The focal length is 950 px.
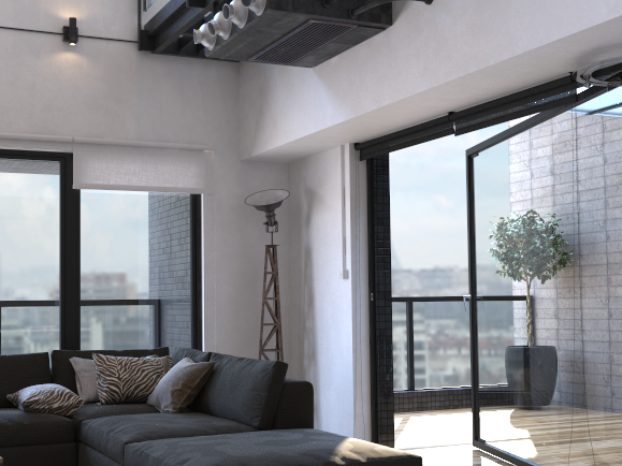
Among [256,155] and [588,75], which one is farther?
[256,155]

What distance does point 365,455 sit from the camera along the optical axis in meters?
3.86

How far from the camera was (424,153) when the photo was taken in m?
44.9

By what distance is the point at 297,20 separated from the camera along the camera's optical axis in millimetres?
5049

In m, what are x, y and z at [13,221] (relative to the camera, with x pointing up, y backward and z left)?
(0.08, -6.46, 2.03)

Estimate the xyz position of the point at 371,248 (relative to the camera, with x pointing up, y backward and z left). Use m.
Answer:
(-0.11, -6.40, -0.40)

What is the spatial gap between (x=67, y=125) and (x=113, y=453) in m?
2.82

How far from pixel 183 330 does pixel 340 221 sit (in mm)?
1440

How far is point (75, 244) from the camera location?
6.60 metres

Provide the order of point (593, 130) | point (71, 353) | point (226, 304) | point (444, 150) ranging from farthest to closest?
point (444, 150), point (226, 304), point (71, 353), point (593, 130)

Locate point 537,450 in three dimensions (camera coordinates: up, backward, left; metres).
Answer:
(-1.25, -5.48, -1.30)

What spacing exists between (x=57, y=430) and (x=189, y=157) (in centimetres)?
245

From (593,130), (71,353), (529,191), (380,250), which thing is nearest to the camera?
(593,130)

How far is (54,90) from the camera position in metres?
6.56

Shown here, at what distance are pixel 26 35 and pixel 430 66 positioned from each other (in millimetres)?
3098

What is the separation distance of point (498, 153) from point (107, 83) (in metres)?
2.77

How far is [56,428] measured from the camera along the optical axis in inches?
205

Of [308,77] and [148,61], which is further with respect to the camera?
[148,61]

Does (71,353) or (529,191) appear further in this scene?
(71,353)

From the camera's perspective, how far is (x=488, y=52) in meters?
4.40

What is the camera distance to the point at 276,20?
5042 mm

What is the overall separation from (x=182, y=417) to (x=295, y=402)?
687mm

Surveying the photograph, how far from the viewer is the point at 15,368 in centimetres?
583
